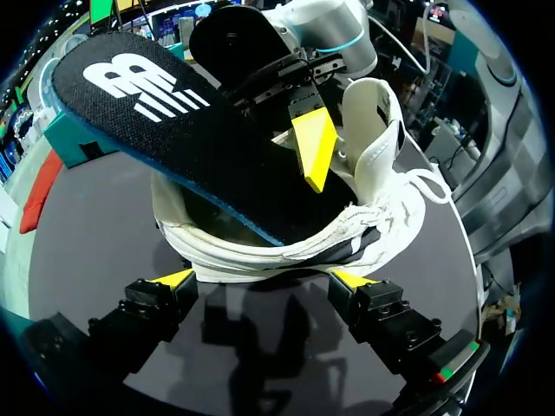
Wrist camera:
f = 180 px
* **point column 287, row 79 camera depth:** 10.7 cm.
